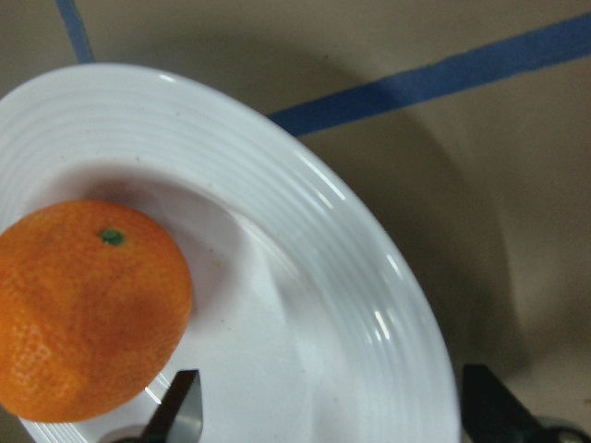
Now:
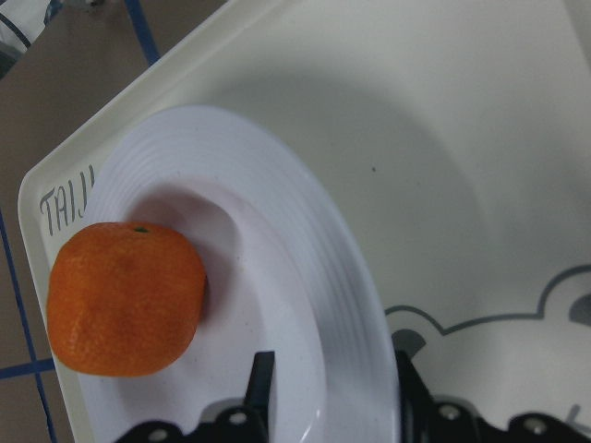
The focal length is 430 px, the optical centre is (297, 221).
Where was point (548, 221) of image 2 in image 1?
out of view
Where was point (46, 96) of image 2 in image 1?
out of view
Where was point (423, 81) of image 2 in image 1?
out of view
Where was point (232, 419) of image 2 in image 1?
on the gripper
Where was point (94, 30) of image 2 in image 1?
out of view
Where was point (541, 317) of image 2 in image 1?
out of view
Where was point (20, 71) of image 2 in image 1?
out of view
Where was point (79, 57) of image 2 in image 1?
out of view
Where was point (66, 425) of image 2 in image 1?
out of view
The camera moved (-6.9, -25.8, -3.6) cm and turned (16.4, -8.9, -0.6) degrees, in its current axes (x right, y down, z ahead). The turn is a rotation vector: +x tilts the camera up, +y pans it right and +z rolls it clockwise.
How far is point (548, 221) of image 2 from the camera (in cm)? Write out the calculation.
Same point in image 1: out of view, so can't triangulate
Depth ≈ 15.4 cm
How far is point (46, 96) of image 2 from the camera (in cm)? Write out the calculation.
Same point in image 1: out of view, so can't triangulate
Depth ≈ 33.8 cm
